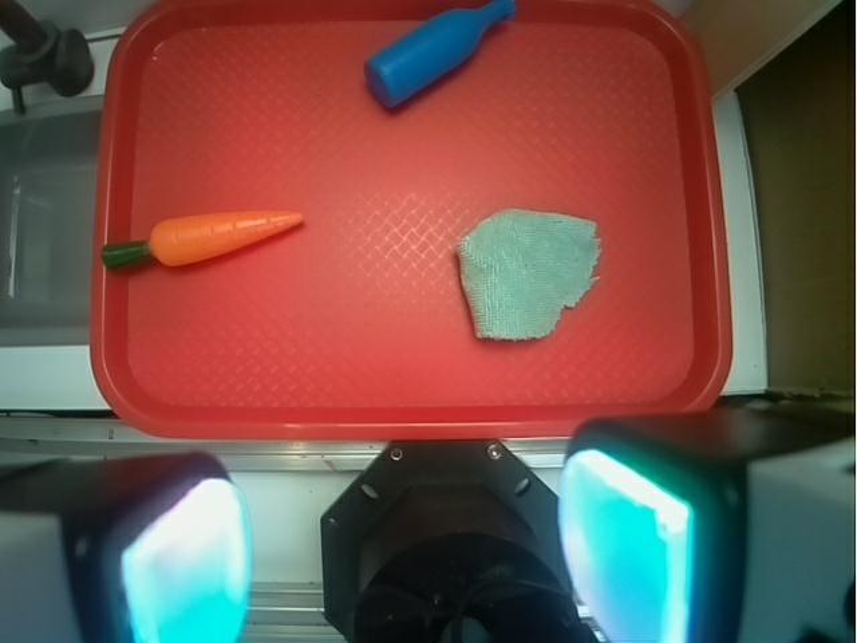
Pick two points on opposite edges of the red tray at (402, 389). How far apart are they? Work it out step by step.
True size ≈ 41.6 cm
Opposite edges: (97, 219), (722, 219)
Size in the image = 722 − 97 = 625 px
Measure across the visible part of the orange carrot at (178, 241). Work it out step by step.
True size ≈ 12.8 cm
Opposite edges: (100, 254), (301, 223)
Size in the image = √((301 − 100)² + (254 − 223)²) = 203 px
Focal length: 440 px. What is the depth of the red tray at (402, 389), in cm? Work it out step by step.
Depth = focal length × true size / size in the image = 440 × 41.6 / 625 = 29.3 cm
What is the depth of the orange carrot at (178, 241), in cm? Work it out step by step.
Depth = focal length × true size / size in the image = 440 × 12.8 / 203 = 27.7 cm
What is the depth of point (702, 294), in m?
0.29
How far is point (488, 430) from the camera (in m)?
0.27
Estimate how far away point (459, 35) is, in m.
0.28
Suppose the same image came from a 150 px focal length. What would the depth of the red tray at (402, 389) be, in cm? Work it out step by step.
Depth = focal length × true size / size in the image = 150 × 41.6 / 625 = 10.0 cm
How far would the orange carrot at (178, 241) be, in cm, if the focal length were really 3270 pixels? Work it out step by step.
Depth = focal length × true size / size in the image = 3270 × 12.8 / 203 = 206.2 cm
